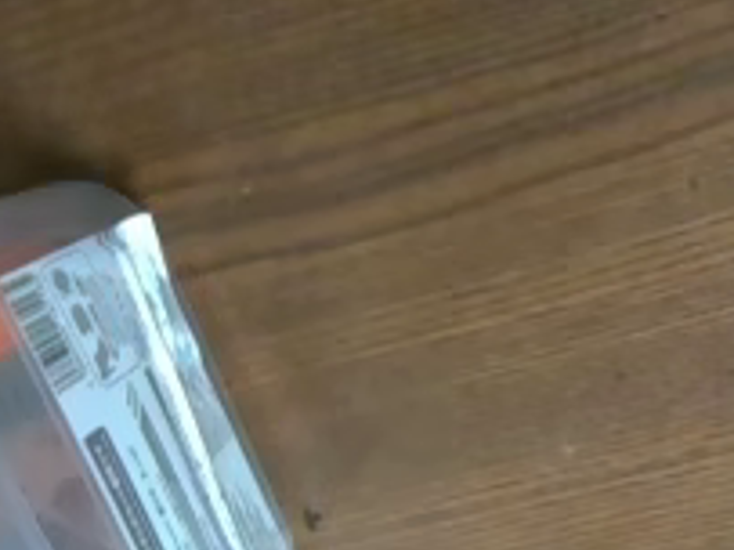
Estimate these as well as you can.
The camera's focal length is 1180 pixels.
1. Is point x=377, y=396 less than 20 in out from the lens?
yes
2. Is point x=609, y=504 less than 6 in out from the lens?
no
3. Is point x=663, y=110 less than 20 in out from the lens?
yes
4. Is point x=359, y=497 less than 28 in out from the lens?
yes
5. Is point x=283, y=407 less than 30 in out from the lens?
yes
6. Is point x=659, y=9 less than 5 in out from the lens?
no
